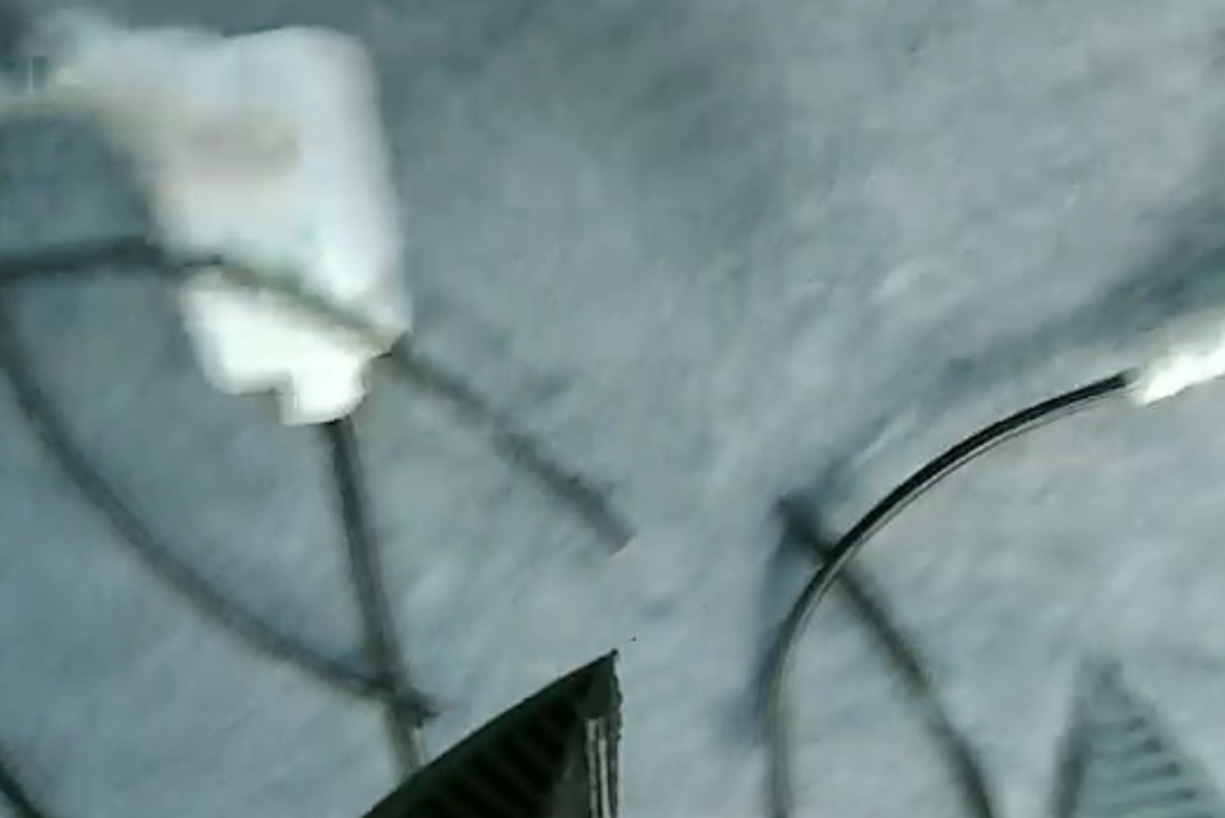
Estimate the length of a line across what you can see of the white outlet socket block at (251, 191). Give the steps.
True span ≈ 5.0 cm
Edges: (167, 245), (379, 112)
Span in the image = √((379 - 167)² + (245 - 112)²) = 250 px
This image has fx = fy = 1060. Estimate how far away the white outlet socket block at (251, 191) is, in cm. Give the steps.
Depth = focal length · true span / span in the image = 1060 · 5.0 / 250 = 21.2 cm
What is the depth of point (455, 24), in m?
0.192
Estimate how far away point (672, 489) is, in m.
0.208
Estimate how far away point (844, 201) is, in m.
0.191
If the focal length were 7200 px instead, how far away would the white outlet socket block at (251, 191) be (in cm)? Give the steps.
Depth = focal length · true span / span in the image = 7200 · 5.0 / 250 = 144.0 cm
